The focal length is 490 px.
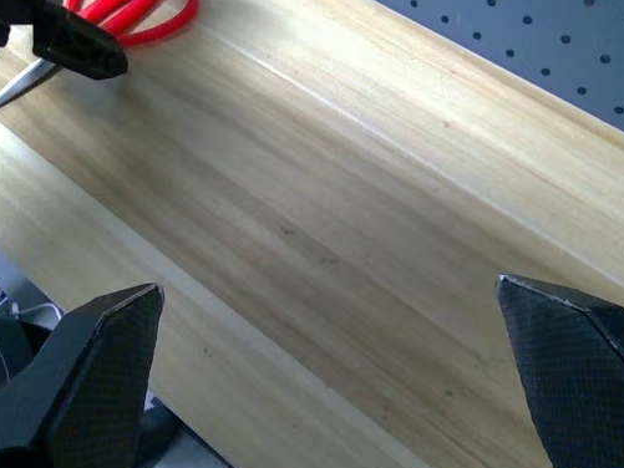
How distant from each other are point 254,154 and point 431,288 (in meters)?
0.127

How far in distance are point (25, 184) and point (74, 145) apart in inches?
1.45

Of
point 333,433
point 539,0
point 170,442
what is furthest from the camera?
point 170,442

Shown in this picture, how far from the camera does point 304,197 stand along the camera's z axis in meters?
0.278

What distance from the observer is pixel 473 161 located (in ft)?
0.967

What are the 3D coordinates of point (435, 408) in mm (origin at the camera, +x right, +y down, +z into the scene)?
(58, 83, 229)

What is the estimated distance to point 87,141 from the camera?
0.289 metres

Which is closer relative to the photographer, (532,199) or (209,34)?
(532,199)

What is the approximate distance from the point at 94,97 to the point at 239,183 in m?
0.116

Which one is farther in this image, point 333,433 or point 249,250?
point 249,250

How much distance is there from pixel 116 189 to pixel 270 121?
0.330ft

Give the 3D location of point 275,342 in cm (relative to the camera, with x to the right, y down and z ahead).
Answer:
(-1.8, 5.4, 24.0)

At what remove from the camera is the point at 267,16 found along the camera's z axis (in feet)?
1.126

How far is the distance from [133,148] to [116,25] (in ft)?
0.335

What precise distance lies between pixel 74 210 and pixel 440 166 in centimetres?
21.3

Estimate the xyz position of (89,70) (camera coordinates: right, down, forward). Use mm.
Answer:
(-139, -102, 298)

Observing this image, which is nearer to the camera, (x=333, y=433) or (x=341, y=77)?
(x=333, y=433)

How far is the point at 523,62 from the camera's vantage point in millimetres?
326

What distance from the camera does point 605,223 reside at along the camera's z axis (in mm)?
280

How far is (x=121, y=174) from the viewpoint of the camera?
28.0 centimetres

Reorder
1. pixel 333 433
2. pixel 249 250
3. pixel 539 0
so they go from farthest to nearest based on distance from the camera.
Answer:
pixel 539 0, pixel 249 250, pixel 333 433

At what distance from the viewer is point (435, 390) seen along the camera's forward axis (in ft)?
0.765

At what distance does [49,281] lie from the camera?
0.249 m
